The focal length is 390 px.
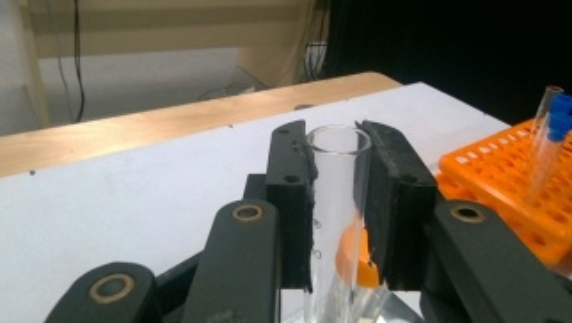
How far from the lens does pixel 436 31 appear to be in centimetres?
130.2

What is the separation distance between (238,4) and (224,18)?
0.087 m

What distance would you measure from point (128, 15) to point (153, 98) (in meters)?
0.483

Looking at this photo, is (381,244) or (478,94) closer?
(381,244)

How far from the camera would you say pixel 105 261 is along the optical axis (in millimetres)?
273

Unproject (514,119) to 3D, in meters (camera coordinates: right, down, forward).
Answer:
(0.675, -0.123, 1.116)

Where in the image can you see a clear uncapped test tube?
(336, 194)

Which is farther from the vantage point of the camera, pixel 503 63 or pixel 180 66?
pixel 180 66

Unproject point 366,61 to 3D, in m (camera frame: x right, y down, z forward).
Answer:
(0.327, -0.407, 1.543)

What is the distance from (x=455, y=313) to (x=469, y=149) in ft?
1.175

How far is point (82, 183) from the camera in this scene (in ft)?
1.098

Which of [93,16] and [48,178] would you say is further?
[93,16]

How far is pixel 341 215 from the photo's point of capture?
90 mm

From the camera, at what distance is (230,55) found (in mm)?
2464

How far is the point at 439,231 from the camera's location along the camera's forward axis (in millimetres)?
70

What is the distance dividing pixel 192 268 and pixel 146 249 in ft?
0.767

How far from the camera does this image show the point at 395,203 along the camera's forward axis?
79mm

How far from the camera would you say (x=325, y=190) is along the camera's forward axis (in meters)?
0.089
